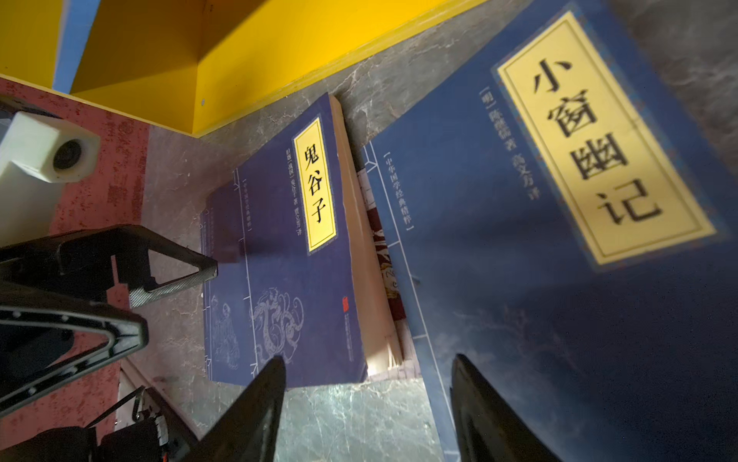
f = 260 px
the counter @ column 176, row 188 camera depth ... 17 in
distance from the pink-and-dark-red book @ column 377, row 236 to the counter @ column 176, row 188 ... 17 in
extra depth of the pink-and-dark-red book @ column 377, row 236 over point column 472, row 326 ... 2 in
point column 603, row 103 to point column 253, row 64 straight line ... 12 in
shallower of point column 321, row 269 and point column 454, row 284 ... point column 454, row 284
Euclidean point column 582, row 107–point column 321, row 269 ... 6 in
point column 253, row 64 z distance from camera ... 11 in
